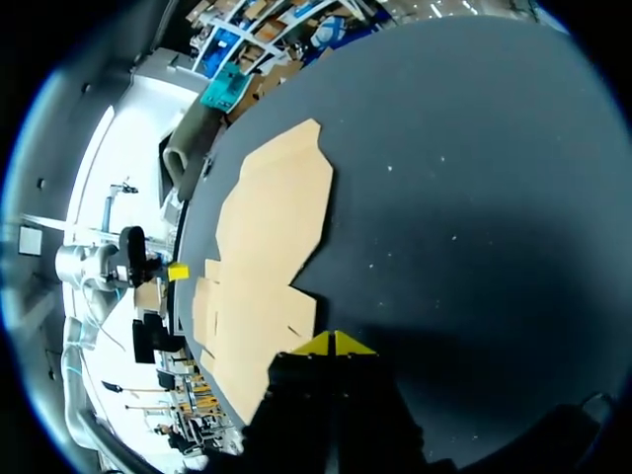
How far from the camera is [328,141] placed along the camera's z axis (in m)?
0.182

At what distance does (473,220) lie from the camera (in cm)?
9.2

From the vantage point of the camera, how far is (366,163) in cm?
14.7

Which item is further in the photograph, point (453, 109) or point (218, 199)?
point (218, 199)

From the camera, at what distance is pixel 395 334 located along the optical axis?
0.112 meters

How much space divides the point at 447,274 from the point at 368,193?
0.078m

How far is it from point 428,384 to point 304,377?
2.98 inches

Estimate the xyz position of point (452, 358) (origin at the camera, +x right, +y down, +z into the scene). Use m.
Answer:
(0.066, 0.057, 0.086)

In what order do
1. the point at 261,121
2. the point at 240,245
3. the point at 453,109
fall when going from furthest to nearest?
1. the point at 261,121
2. the point at 240,245
3. the point at 453,109

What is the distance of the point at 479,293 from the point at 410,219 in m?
0.060

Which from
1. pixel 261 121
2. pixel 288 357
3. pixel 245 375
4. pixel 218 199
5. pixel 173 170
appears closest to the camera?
pixel 288 357

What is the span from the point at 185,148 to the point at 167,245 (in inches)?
34.72

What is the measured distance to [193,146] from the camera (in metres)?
1.396

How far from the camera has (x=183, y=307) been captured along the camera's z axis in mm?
533

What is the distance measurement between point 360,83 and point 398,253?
192 mm

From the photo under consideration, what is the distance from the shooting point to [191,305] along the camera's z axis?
0.446 m

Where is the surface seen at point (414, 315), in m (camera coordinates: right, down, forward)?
(0.048, 0.035, 0.107)

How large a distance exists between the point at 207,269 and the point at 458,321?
1.238 ft

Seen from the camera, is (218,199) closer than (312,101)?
No

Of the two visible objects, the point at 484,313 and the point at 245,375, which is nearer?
the point at 484,313

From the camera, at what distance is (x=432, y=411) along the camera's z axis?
0.275 ft

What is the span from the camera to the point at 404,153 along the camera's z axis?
0.127 m

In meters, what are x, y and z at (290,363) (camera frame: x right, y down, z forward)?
(-0.015, 0.044, 0.073)
